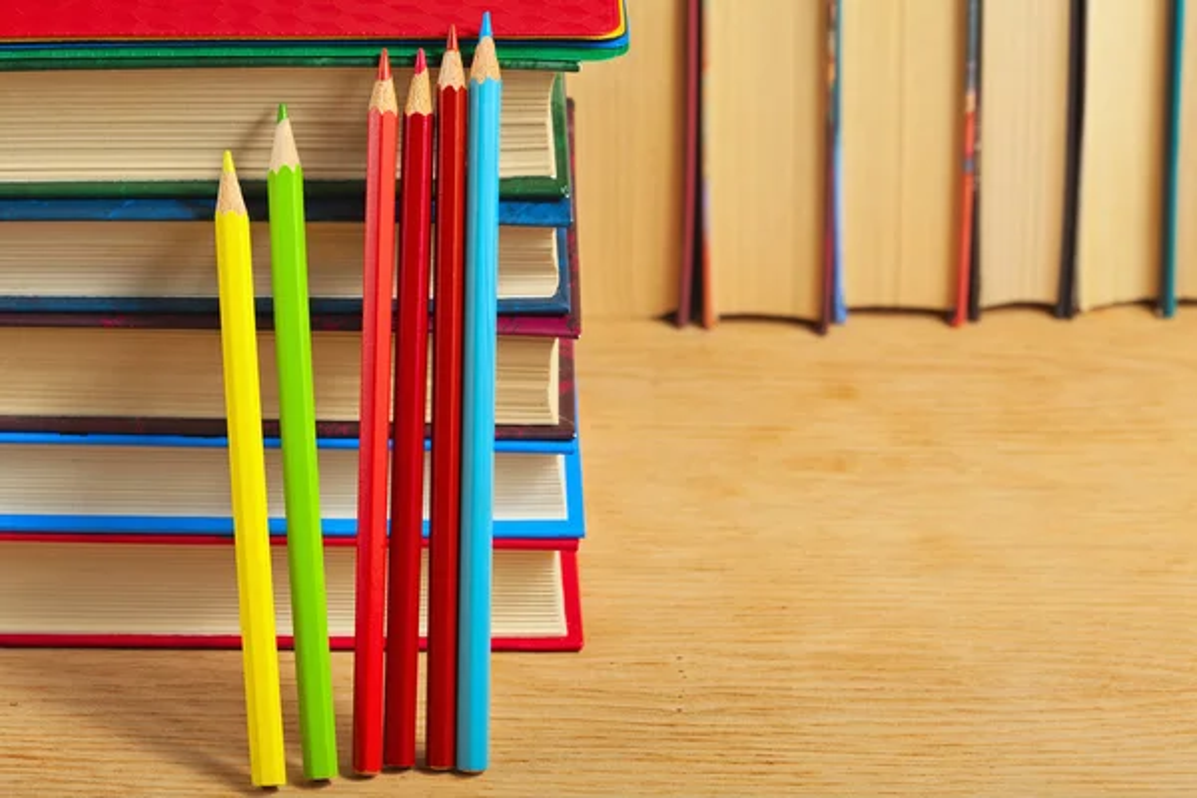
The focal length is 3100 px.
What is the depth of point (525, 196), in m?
0.730
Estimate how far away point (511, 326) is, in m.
0.743
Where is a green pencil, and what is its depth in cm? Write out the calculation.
Position in the image: (302, 453)
Edge pixels: (284, 106), (320, 777)
Size in the image = sqrt((320 - 284)^2 + (777 - 106)^2) = 672 px
Real size ≈ 15.3 cm
Distance = focal length * real size / size in the image = 3100 * 15.3 / 672 = 70.6 cm
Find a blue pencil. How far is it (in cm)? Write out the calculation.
Position in the image: (475, 407)
Edge pixels: (469, 767), (487, 12)
Size in the image = sqrt((487 - 469)^2 + (767 - 12)^2) = 755 px
Real size ≈ 17.3 cm
Distance = focal length * real size / size in the image = 3100 * 17.3 / 755 = 71.0 cm
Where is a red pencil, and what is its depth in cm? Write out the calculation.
Position in the image: (443, 411)
Edge pixels: (443, 765), (449, 28)
Size in the image = sqrt((449 - 443)^2 + (765 - 28)^2) = 737 px
Real size ≈ 16.9 cm
Distance = focal length * real size / size in the image = 3100 * 16.9 / 737 = 71.1 cm
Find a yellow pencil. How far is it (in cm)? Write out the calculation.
Position in the image: (246, 481)
Edge pixels: (228, 158), (270, 781)
Size in the image = sqrt((270 - 228)^2 + (781 - 158)^2) = 624 px
Real size ≈ 14.2 cm
Distance = focal length * real size / size in the image = 3100 * 14.2 / 624 = 70.5 cm
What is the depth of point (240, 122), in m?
0.731
